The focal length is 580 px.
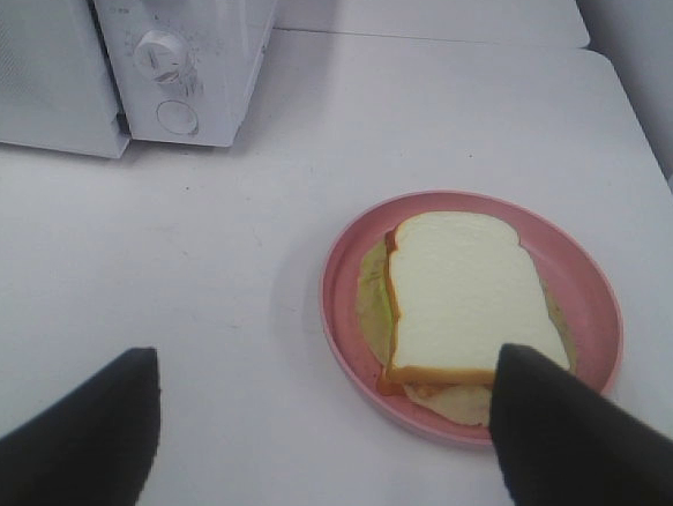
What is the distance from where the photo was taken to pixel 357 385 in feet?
1.22

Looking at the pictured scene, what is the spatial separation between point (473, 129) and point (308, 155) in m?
0.17

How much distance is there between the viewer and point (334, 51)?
0.67 meters

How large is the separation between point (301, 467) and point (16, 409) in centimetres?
18.7

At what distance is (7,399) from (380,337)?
0.807ft

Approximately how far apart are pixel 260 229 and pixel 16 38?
24.5 cm

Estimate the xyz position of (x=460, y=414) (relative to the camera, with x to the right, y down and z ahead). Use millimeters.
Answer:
(78, 101, 369)

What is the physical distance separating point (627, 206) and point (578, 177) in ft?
0.16

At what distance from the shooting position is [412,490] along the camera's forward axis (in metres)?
0.35

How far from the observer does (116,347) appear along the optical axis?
40.4 cm

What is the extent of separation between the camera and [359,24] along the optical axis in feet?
2.33

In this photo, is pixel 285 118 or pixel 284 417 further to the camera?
pixel 285 118

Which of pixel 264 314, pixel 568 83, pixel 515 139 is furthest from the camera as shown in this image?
pixel 568 83

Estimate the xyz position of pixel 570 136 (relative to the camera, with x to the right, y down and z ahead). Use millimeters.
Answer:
(233, -116, 580)

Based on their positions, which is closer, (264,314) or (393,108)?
(264,314)

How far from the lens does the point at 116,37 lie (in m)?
0.45

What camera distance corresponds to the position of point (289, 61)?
2.130 feet

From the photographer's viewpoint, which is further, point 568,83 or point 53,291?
point 568,83

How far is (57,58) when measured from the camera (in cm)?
46.6

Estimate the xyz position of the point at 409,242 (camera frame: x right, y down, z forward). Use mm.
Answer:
(52, -8, 409)

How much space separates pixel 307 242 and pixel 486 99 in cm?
27.8

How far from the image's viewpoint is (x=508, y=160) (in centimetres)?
55.2

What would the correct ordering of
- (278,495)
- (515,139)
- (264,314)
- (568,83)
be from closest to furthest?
1. (278,495)
2. (264,314)
3. (515,139)
4. (568,83)
